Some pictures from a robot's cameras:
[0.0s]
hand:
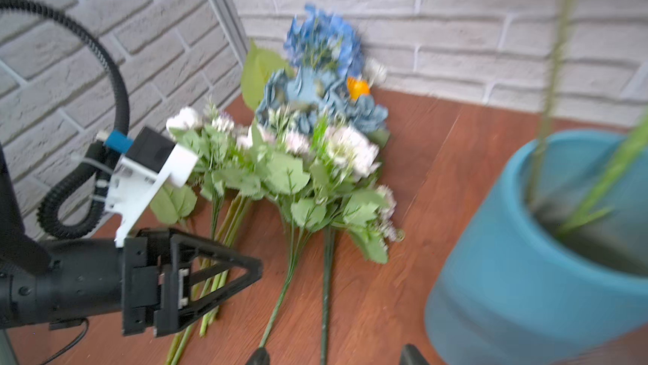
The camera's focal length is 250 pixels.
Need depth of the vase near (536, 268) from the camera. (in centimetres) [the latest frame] 9.8cm
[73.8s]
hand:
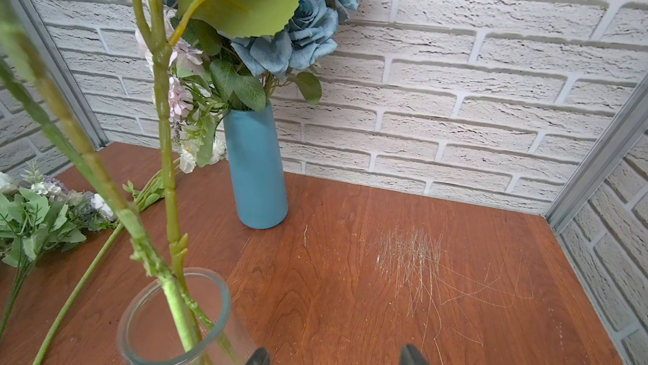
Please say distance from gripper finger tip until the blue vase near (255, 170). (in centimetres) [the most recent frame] 36.1cm
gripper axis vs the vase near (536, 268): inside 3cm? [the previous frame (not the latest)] no
